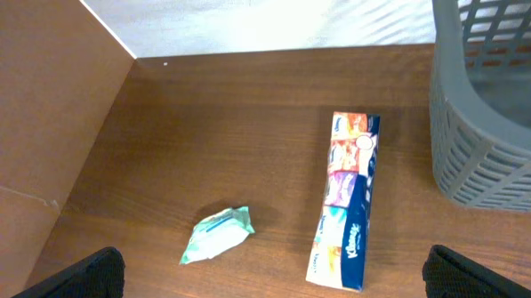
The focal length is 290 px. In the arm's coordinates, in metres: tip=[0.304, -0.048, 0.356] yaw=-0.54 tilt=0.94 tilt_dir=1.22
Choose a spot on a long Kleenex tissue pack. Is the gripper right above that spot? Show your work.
Long Kleenex tissue pack: pixel (336, 262)
Where the gripper would land: (345, 295)
Offset right in the image ~ -0.005 m
Offset up in the image ~ 0.038 m
Image right, in the arm's axes = (cos(yaw), sin(yaw)) = (cos(-0.54), sin(-0.54)) = (0.858, -0.514)
Image up, in the arm's axes = (-sin(yaw), cos(yaw)) = (0.514, 0.858)
Move = offset right * image right + offset up * image up = -0.005 * (0.858, -0.514) + 0.038 * (0.514, 0.858) = (0.015, 0.035) m
Goal = tip + move = (0.304, -0.048) + (0.015, 0.035) = (0.319, -0.013) m
Length of the move = sqrt(0.015**2 + 0.035**2) = 0.038 m
Lined up (within 0.02 m)? 0.038 >= 0.02, so no
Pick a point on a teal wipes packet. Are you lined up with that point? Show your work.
Teal wipes packet: pixel (224, 229)
Where the gripper would land: (345, 295)
Offset right in the image ~ -0.175 m
Offset up in the image ~ 0.091 m
Image right, in the arm's axes = (cos(yaw), sin(yaw)) = (cos(-0.54), sin(-0.54)) = (0.858, -0.514)
Image up, in the arm's axes = (-sin(yaw), cos(yaw)) = (0.514, 0.858)
Move = offset right * image right + offset up * image up = -0.175 * (0.858, -0.514) + 0.091 * (0.514, 0.858) = (-0.103, 0.168) m
Goal = tip + move = (0.304, -0.048) + (-0.103, 0.168) = (0.201, 0.120) m
Length of the move = sqrt((-0.103)**2 + 0.168**2) = 0.197 m
Lined up (within 0.02 m)? 0.197 >= 0.02, so no
